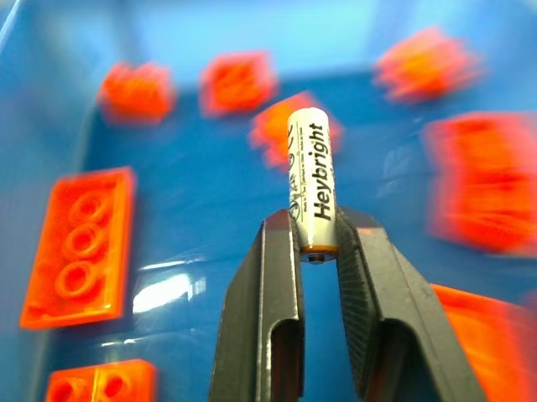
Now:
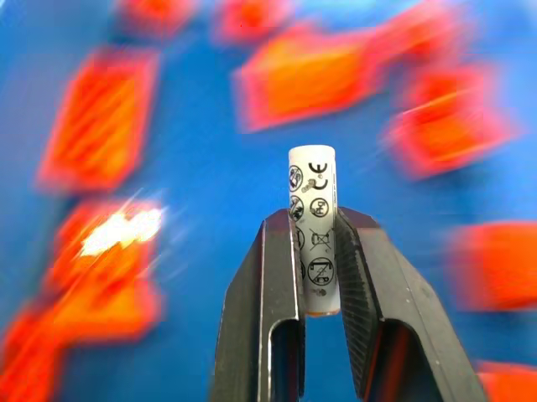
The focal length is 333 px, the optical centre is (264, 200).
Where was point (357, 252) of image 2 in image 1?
on the gripper
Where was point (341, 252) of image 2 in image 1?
on the gripper
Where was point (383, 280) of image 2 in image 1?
on the gripper
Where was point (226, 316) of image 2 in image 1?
on the gripper
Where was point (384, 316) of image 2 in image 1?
on the gripper
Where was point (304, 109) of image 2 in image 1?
hidden
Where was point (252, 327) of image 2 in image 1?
on the gripper
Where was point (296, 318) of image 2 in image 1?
on the gripper
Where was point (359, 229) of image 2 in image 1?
on the gripper
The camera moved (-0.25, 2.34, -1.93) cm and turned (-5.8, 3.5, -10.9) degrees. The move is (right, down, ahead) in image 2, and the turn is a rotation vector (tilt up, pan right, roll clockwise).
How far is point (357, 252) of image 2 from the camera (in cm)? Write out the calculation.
Same point in image 1: it moves with the camera, so can't triangulate
Estimated depth ≈ 7.1 cm
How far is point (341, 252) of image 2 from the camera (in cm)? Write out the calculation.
Same point in image 1: it moves with the camera, so can't triangulate
Estimated depth ≈ 8.4 cm
